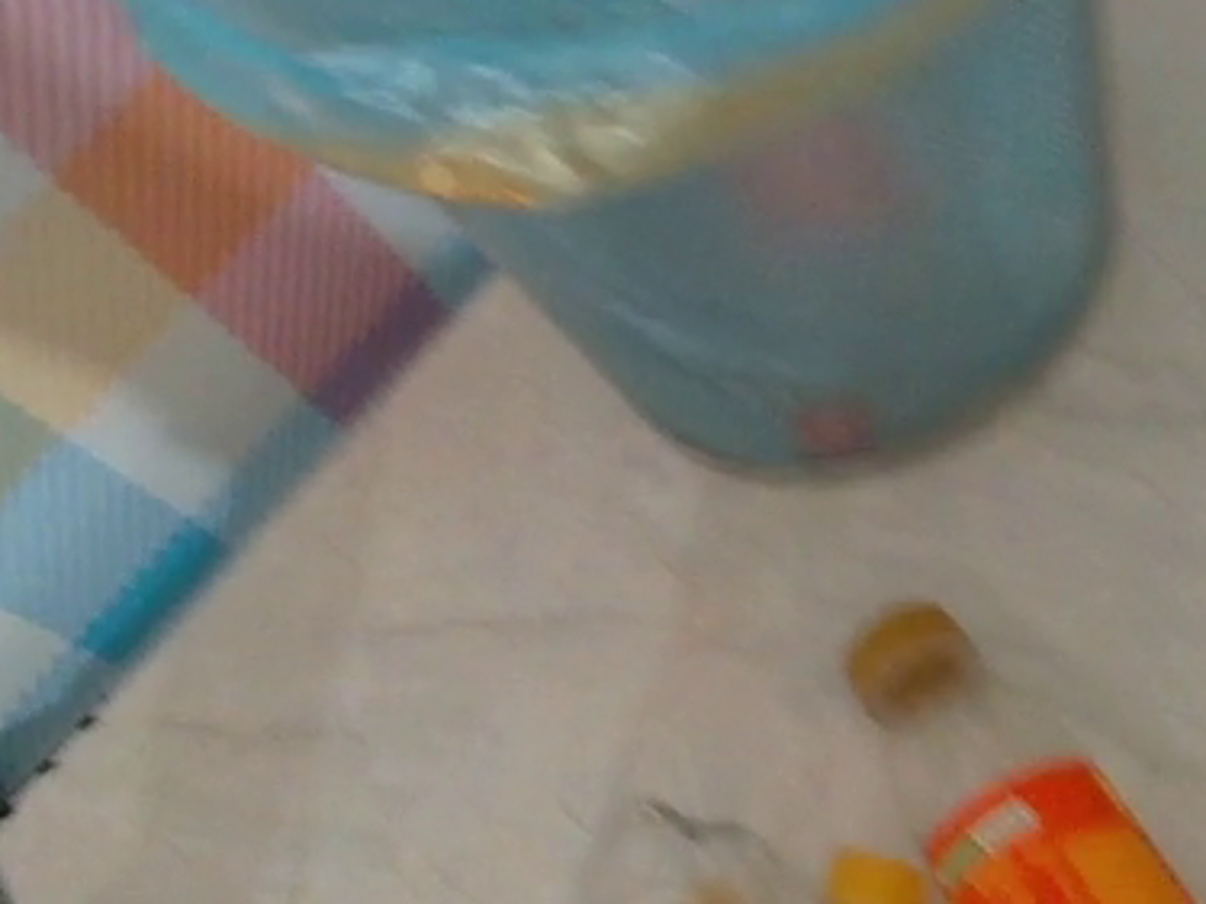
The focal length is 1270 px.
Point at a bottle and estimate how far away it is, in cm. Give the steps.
Position in the image: (1050, 870)
Endpoints: (940, 885), (1103, 782)
Span in the image = √((1103 - 940)² + (885 - 782)²) = 193 px
Real span ≈ 5.3 cm
Distance from the camera = focal length × real span / span in the image = 1270 × 5.3 / 193 = 34.9 cm
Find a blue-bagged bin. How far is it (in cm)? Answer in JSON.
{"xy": [721, 27], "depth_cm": 27.0}
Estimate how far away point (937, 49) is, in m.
0.31
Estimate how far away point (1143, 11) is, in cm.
52.1
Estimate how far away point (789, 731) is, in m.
0.45
